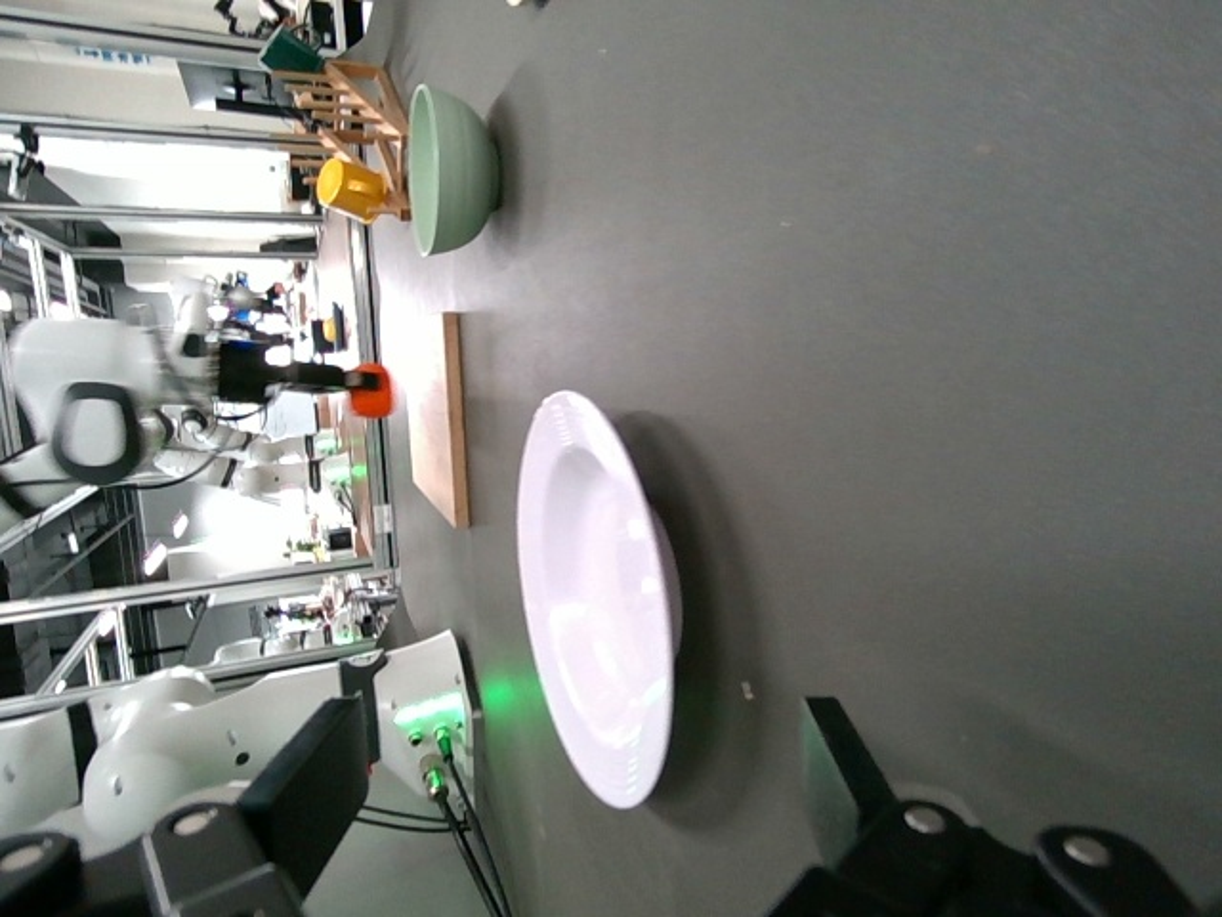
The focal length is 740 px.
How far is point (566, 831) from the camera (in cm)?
57.1
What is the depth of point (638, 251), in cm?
37.7
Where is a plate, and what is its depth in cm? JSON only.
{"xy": [596, 562], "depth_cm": 44.0}
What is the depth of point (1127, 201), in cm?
15.7
